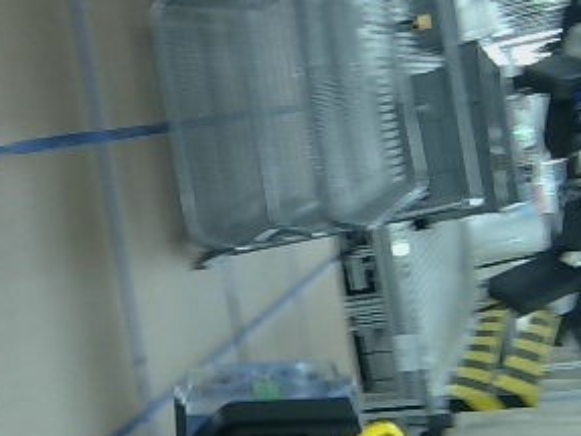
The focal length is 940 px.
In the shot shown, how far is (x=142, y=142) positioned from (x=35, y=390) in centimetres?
29.6

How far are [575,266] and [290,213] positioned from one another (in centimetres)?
51.7

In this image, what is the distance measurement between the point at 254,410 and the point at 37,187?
0.541 meters

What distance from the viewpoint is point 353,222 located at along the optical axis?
0.884 meters

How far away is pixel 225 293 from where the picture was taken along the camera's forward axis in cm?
102.2

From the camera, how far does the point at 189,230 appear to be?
2.993ft

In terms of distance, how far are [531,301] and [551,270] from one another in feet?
0.050

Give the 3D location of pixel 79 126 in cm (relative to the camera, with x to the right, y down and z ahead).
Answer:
(-17.2, -7.5, 75.4)

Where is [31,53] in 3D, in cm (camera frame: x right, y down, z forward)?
(-19.8, -12.5, 70.0)

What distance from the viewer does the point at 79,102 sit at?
2.494 ft

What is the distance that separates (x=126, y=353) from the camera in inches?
30.71

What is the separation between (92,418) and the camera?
2.345 ft

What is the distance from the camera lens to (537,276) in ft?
1.337

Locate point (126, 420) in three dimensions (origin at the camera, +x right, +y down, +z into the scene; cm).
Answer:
(-13.4, 16.6, 76.4)

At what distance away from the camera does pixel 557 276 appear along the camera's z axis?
398 millimetres

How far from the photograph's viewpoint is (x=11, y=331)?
625 millimetres
